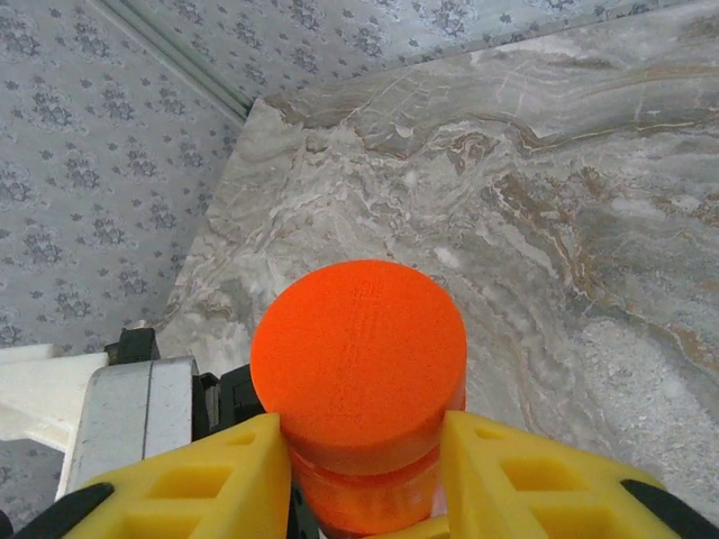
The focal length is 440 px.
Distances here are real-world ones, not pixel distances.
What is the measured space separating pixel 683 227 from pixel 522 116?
0.18m

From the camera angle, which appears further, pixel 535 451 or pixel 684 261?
pixel 684 261

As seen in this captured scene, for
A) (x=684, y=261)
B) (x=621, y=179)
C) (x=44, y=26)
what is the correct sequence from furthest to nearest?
(x=44, y=26), (x=621, y=179), (x=684, y=261)

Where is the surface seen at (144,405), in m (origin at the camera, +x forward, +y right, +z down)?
(0.094, -0.047, 0.029)

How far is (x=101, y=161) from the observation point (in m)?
0.63

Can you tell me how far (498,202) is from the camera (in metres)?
0.41

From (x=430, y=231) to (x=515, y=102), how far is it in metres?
0.16

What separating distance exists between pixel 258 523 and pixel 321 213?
1.587 feet

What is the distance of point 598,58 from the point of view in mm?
405

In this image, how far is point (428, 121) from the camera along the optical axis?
1.631ft

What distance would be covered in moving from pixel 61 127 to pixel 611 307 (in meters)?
0.69

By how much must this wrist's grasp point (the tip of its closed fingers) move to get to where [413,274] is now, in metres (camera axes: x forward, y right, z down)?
(0.015, 0.012, -0.034)

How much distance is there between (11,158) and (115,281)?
8.04 inches

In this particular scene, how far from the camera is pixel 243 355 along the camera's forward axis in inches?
20.48

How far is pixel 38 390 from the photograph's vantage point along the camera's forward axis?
10.4cm

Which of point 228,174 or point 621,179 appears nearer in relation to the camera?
point 621,179

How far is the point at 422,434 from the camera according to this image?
0.09 meters

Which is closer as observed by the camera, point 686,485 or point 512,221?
point 686,485

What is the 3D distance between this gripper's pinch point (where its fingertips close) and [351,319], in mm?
25

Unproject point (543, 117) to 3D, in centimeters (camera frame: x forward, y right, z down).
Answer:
(41.5, 17.3, -14.5)

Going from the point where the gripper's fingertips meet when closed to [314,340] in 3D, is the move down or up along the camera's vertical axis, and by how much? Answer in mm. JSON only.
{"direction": "up", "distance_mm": 20}

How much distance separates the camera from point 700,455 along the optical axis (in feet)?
0.86

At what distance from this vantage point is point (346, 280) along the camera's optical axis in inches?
4.30

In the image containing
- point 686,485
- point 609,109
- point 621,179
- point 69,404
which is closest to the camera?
point 69,404

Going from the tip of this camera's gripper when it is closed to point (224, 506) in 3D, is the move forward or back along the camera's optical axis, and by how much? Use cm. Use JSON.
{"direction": "back", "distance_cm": 3.5}

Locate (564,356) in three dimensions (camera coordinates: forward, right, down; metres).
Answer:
(0.325, 0.152, 0.065)

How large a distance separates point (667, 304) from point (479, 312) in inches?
5.32
